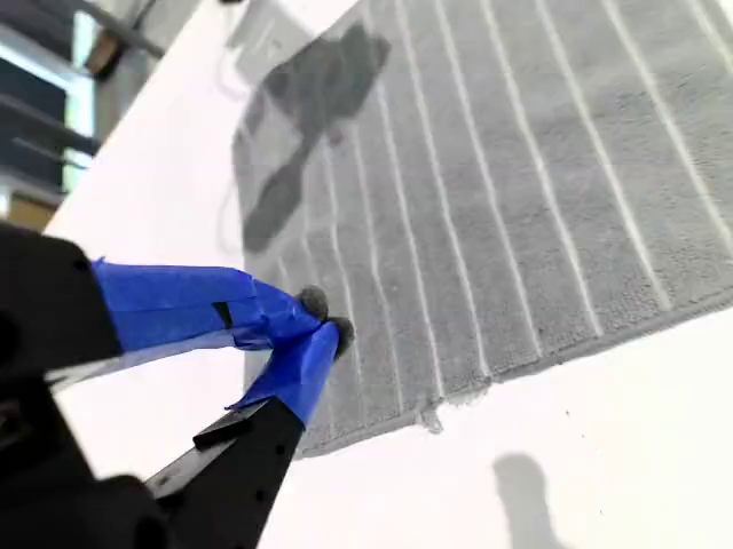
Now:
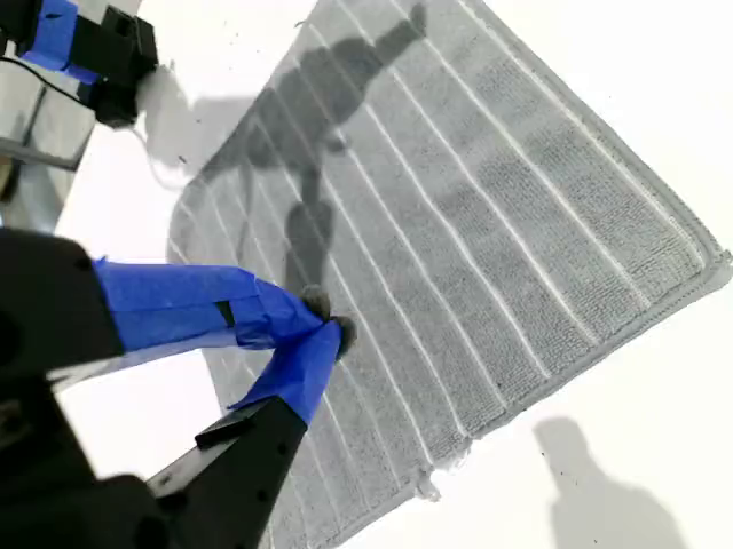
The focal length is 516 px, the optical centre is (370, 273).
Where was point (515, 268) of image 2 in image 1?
[600, 211]
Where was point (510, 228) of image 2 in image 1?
[608, 166]
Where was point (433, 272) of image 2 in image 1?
[502, 202]
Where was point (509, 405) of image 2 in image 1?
[545, 354]
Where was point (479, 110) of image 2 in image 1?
[613, 31]
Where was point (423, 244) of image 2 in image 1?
[502, 168]
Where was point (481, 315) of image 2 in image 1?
[543, 256]
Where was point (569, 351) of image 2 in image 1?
[634, 311]
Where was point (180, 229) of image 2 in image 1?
[255, 114]
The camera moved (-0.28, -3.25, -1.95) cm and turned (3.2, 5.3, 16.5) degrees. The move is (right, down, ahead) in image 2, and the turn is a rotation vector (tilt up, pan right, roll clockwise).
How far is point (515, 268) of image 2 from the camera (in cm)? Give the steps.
Same point in image 1: (600, 211)
Lens distortion: small
With the camera's turn undone = (600, 211) rotated by (-3.2, -5.3, -16.5) degrees = (522, 188)
Disparity in y = 188 − 268 = -80 px
Pixels from centre = 188 − 273 = -85 px
Depth = (focal length × move down − pixels from centre × move ahead) ÷ disparity = (516 × (-3.25) − (-85) × (-1.95)) ÷ (-80) = (-1677 − 165.75) ÷ (-80) = -1842.75 ÷ (-80) = 23.0 cm
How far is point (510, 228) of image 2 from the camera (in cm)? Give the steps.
Same point in image 1: (608, 166)
Lens distortion: small
With the camera's turn undone = (608, 166) rotated by (-3.2, -5.3, -16.5) degrees = (517, 145)
Disparity in y = 145 − 228 = -83 px
Pixels from centre = 145 − 273 = -128 px
Depth = (focal length × move down − pixels from centre × move ahead) ÷ disparity = (516 × (-3.25) − (-128) × (-1.95)) ÷ (-83) = (-1677 − 249.6) ÷ (-83) = -1926.6 ÷ (-83) = 23.2 cm
